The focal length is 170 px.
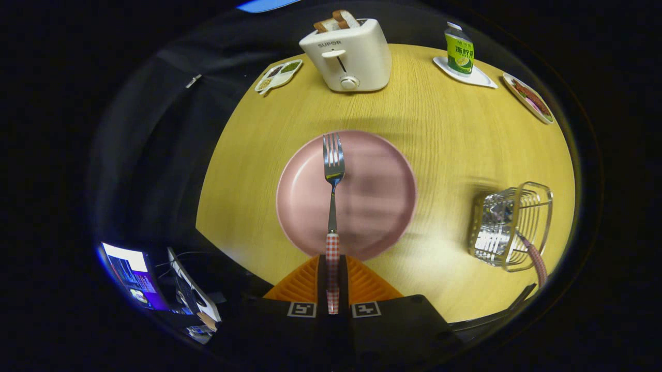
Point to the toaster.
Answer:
[347,55]

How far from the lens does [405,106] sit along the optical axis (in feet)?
0.783

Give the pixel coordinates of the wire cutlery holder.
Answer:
[512,227]

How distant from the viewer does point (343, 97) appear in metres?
0.286

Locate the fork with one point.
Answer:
[333, 170]

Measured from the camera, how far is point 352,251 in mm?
214

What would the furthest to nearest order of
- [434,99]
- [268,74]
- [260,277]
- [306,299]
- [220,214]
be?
[268,74], [220,214], [260,277], [434,99], [306,299]

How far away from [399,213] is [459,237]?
0.318 feet

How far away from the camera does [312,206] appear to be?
249mm

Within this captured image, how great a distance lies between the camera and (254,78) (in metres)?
0.581

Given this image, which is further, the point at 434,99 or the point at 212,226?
the point at 212,226

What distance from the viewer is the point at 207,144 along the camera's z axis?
2.156ft

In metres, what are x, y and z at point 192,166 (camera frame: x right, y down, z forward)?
(-0.721, -0.156, 0.622)

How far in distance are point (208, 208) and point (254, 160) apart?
0.217m

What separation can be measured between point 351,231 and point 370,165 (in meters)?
0.109

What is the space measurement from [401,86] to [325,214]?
0.310m

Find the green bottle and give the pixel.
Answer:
(460, 50)

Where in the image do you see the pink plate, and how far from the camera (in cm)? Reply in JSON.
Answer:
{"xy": [385, 206], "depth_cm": 21.4}

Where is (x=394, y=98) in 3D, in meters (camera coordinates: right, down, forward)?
(0.107, -0.195, 0.249)

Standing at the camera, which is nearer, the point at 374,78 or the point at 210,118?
the point at 374,78

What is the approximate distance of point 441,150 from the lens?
20.5 cm

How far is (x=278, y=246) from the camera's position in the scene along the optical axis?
0.267 m

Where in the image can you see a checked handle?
[538, 260]
